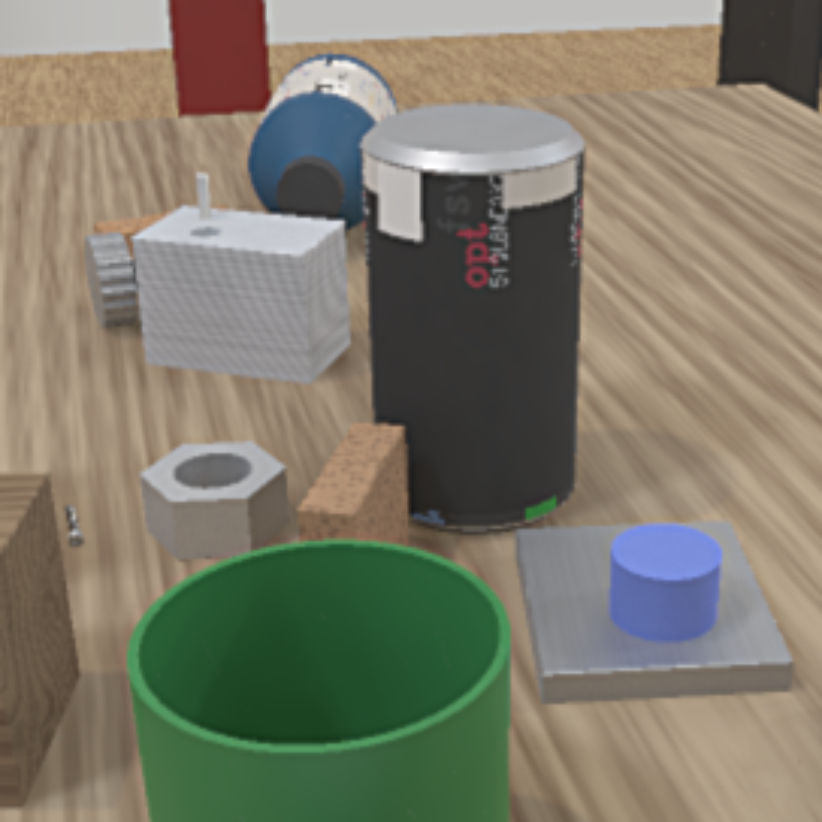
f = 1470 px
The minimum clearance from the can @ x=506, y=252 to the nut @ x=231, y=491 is 3.0 cm.
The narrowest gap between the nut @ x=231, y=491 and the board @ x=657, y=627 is 7.4 cm.
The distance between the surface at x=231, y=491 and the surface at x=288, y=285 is 12.9 cm.
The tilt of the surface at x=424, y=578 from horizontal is 89 degrees.
